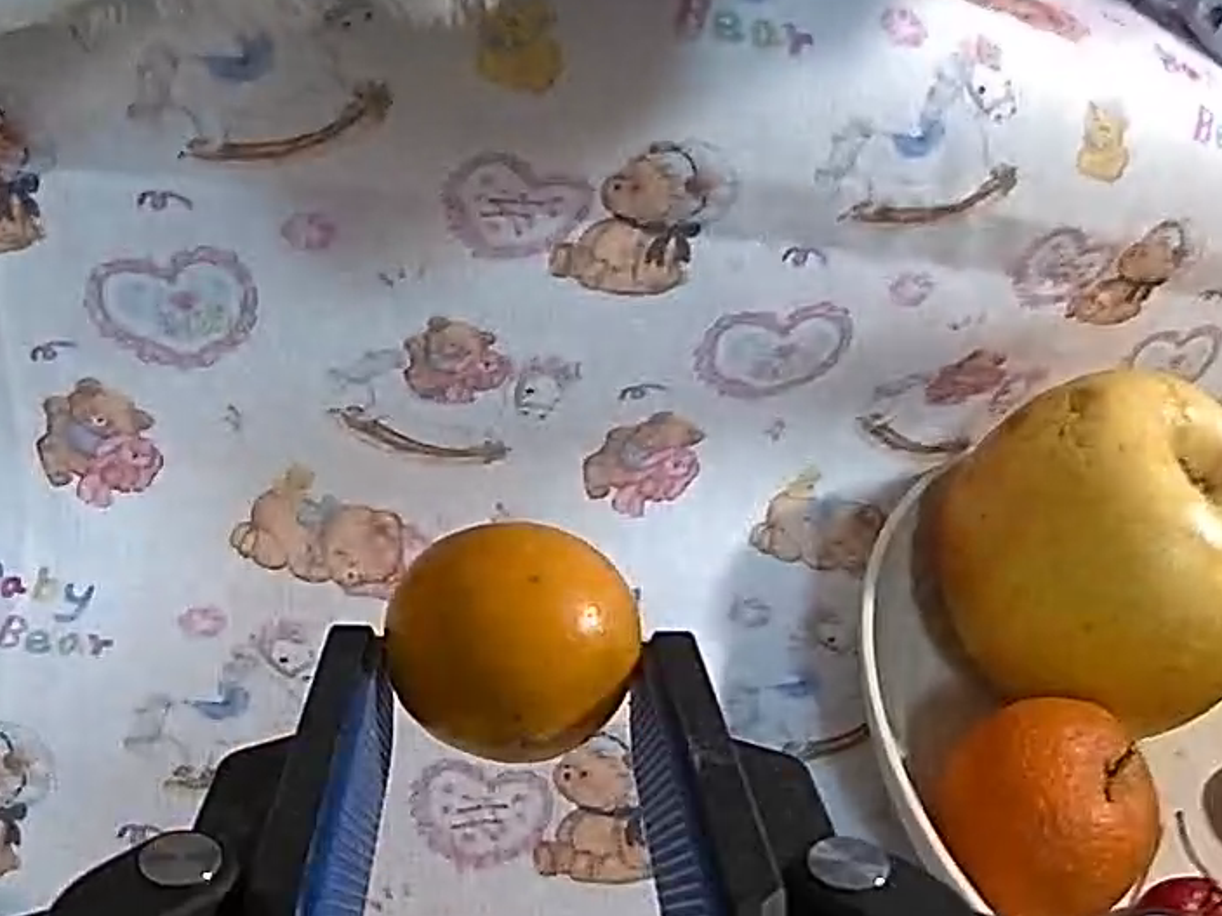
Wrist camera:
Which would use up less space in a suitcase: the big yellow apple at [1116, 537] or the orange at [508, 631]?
the orange
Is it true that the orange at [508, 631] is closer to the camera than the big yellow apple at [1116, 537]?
yes
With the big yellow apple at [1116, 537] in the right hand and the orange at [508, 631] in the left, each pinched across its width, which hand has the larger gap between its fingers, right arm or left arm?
right arm
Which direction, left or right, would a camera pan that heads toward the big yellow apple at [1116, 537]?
right
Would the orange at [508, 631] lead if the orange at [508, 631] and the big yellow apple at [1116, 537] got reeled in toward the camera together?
yes
